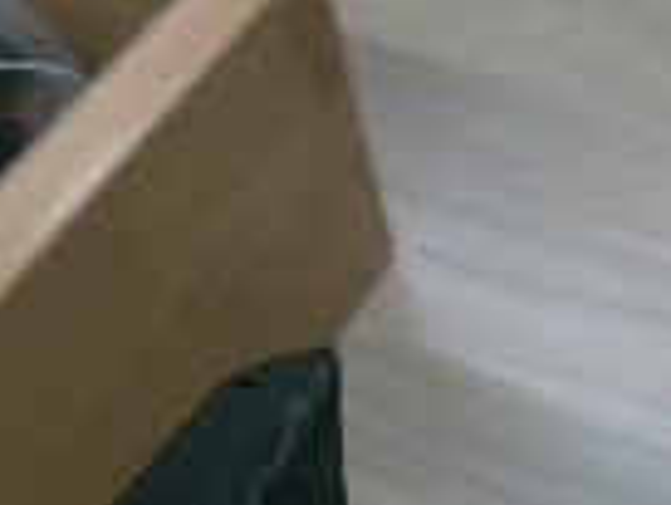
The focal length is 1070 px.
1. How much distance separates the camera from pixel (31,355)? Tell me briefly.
Depth: 14.3 cm.
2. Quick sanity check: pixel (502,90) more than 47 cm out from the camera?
no
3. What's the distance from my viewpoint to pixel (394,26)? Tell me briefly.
Pixel (394,26) sits about 26.8 cm away.
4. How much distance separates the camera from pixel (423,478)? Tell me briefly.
Looks like 19.0 cm.
